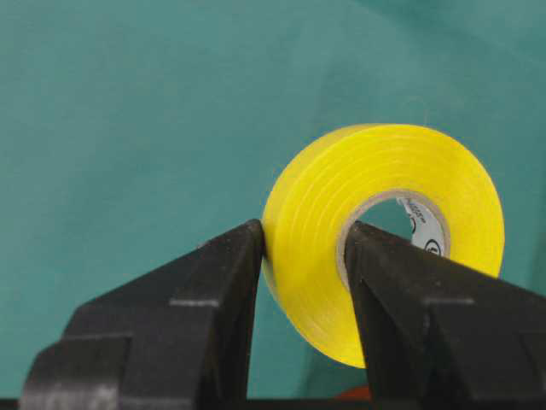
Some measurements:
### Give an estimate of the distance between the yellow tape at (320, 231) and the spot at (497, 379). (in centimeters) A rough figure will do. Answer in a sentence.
The segment joining the yellow tape at (320, 231) and the spot at (497, 379) has a length of 7 centimeters.

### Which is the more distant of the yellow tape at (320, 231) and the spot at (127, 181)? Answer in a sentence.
Of the pair the yellow tape at (320, 231) and the spot at (127, 181), the one farther out is the spot at (127, 181).

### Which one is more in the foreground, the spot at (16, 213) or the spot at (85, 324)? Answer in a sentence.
Out of the spot at (16, 213) and the spot at (85, 324), closest to the camera is the spot at (85, 324).

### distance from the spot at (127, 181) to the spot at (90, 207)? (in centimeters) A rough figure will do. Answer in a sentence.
The real-world distance between the spot at (127, 181) and the spot at (90, 207) is approximately 2 centimeters.

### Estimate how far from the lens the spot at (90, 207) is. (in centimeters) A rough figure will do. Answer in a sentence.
The spot at (90, 207) appears at a camera distance of 22 centimeters.

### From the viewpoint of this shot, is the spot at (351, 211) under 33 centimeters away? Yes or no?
yes

